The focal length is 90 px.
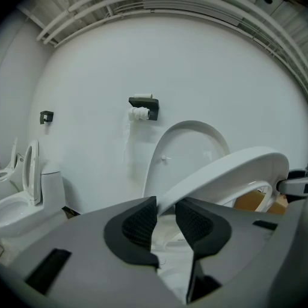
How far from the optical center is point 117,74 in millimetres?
534

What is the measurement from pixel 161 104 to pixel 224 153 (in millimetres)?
449

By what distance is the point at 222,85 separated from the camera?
461mm

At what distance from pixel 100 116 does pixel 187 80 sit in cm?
66.3

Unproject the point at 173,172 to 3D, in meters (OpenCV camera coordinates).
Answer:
(0.074, 0.071, 0.340)

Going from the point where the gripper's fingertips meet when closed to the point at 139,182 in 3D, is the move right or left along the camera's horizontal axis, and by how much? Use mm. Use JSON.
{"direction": "left", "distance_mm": 119}

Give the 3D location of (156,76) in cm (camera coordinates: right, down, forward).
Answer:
(0.8, -52.9, 51.0)

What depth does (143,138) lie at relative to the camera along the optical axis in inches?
22.25

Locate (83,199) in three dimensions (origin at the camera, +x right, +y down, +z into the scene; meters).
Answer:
(-0.653, 0.423, 0.690)

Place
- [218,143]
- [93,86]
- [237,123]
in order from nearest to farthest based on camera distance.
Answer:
[218,143] < [237,123] < [93,86]

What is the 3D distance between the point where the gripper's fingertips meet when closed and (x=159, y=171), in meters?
0.230

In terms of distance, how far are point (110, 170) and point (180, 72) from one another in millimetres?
848

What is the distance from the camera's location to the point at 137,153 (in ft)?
1.899

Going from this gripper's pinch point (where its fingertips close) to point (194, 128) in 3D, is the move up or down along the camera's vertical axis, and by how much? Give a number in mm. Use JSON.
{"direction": "up", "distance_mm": 157}

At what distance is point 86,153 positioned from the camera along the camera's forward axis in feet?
2.060

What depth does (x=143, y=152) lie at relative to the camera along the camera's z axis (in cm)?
57.2

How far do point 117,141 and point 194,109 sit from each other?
544 millimetres

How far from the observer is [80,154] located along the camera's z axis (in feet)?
2.086

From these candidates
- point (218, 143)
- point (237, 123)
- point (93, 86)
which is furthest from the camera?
point (93, 86)

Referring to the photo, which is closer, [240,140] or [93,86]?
[240,140]

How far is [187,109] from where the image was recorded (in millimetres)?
515

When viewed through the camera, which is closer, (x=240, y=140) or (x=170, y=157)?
(x=170, y=157)

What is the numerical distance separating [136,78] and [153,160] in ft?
1.973

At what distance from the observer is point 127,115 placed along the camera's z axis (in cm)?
56.0

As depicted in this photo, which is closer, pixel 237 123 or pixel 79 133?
pixel 237 123

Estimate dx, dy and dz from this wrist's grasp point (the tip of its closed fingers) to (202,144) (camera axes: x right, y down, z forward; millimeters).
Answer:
(181, -92, 233)

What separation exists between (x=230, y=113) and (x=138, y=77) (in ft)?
2.285
